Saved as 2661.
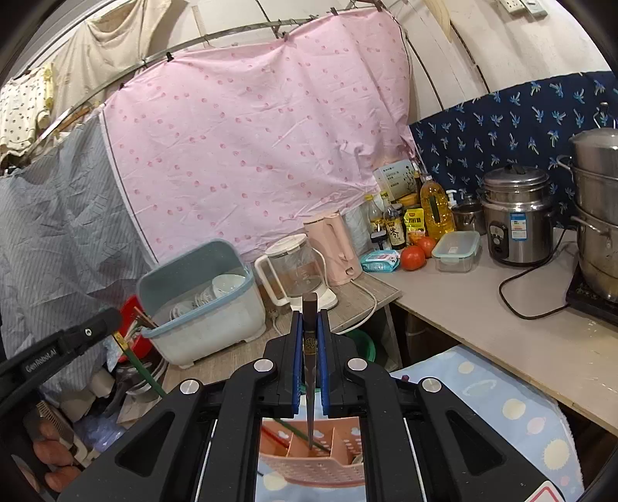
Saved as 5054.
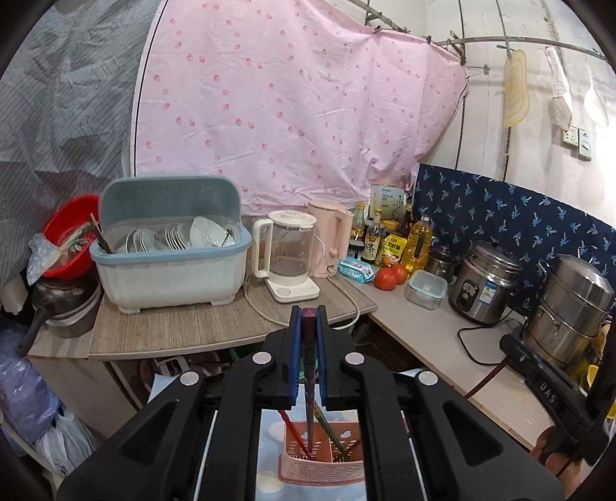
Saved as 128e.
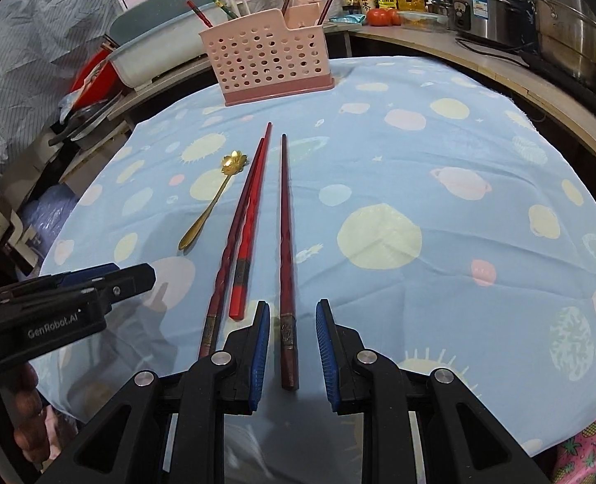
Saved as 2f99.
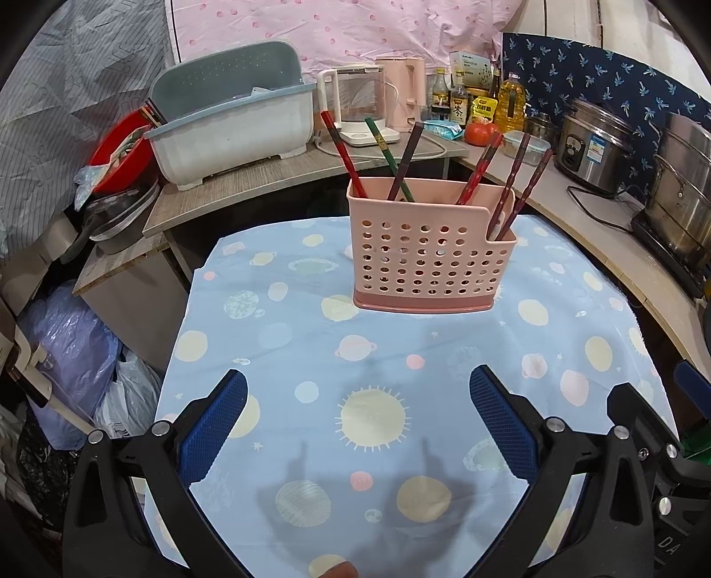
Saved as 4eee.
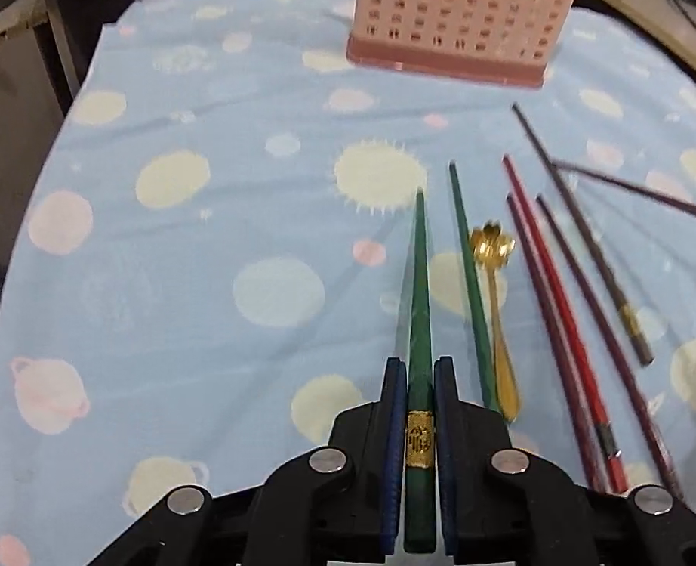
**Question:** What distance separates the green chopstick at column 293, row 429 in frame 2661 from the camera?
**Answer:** about 29.1 cm

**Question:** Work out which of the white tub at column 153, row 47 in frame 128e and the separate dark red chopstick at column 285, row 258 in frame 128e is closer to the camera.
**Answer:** the separate dark red chopstick

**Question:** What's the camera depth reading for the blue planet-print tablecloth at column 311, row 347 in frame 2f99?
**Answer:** about 30.3 cm

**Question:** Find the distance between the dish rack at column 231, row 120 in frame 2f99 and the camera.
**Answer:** about 45.6 cm

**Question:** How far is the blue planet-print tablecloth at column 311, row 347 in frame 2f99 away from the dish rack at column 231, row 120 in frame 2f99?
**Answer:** about 49.6 cm

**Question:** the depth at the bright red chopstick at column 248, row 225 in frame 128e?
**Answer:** about 18.2 cm

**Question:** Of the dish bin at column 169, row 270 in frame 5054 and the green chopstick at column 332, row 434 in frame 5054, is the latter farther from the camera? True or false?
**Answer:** false

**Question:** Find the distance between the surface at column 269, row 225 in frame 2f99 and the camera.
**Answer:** about 49.7 cm

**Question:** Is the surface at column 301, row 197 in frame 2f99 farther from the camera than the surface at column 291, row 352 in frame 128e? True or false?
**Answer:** true

